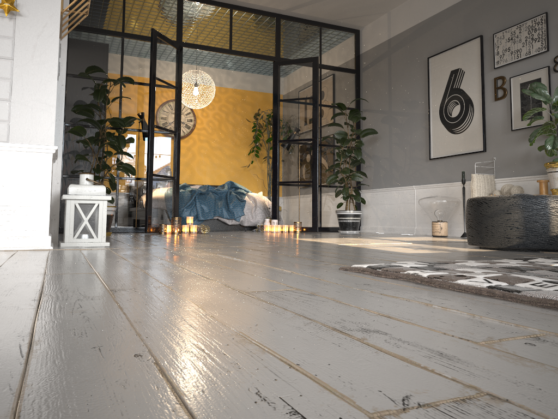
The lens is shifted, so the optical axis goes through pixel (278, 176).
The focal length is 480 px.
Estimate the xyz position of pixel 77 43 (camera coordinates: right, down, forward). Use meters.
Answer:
(-2.32, -1.52, 5.54)

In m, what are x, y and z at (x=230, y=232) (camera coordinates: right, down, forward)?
(-0.64, 0.73, 6.31)

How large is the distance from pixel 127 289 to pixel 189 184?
740 cm

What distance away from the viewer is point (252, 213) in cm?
670

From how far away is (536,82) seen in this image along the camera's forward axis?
4.05m

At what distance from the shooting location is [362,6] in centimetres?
641

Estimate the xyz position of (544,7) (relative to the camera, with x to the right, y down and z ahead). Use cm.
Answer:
(245, -155, 444)

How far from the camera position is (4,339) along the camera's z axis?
2.47 ft

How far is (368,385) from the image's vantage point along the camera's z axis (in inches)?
22.0

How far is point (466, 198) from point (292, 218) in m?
2.18

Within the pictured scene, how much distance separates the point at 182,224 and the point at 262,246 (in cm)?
340

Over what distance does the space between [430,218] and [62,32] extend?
3.93m

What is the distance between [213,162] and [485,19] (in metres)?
5.28

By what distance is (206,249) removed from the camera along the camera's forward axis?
288 centimetres

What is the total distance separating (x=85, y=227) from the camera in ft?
10.1

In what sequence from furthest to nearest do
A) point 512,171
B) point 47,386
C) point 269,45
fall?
point 269,45
point 512,171
point 47,386

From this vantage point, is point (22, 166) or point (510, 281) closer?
point (510, 281)

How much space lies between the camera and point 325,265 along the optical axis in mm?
1976

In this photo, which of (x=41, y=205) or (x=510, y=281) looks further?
(x=41, y=205)

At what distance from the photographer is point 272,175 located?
6.46 meters

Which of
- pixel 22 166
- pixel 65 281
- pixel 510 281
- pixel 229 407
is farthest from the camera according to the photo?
pixel 22 166

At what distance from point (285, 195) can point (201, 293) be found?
5.16m

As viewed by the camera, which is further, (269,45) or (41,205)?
(269,45)
